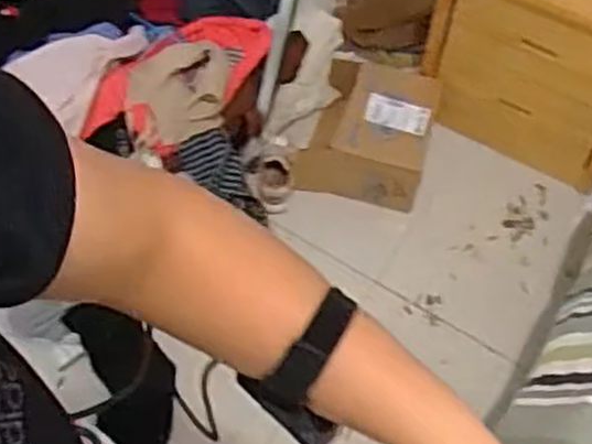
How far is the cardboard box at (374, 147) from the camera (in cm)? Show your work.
Edges: (380, 63), (350, 199)
Real size ~ 28.8 cm
Size in pixels = sqrt((380 - 350)**2 + (199 - 63)**2) = 139 px
Focal length ~ 820 px
Depth = focal length * real size / size in pixels = 820 * 28.8 / 139 = 169.9 cm
